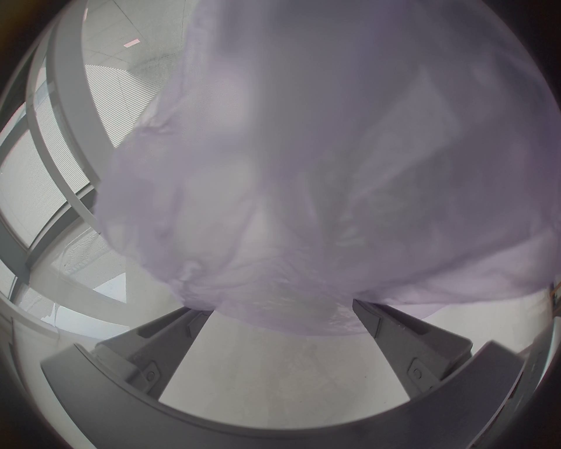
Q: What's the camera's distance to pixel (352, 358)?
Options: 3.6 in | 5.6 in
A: 5.6 in
